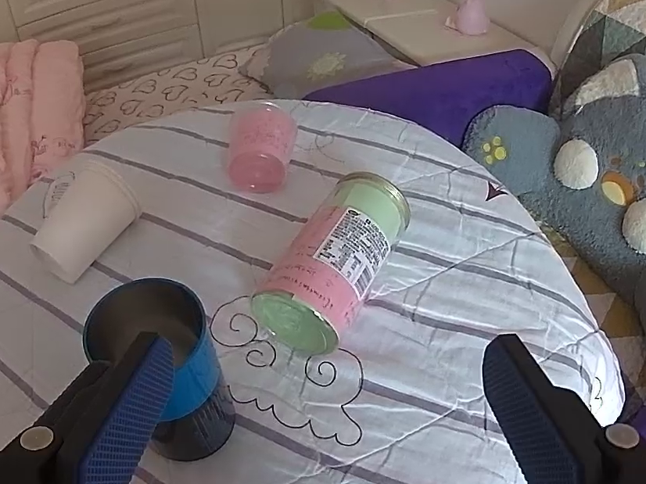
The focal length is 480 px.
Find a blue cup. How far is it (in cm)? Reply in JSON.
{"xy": [198, 418], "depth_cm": 23.8}
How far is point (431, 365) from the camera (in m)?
0.315
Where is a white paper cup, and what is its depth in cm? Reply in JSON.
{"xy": [98, 206], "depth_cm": 37.6}
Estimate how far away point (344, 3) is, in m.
1.586
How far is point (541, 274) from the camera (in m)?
0.369
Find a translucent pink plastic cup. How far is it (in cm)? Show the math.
Location: (263, 129)
Edges: (257, 191), (266, 102)
Span in pixels = √((266 - 257)² + (191 - 102)²) = 89 px
Real span ≈ 8.5 cm
Distance from the camera = focal length · real span / span in pixels = 480 · 8.5 / 89 = 45.8 cm
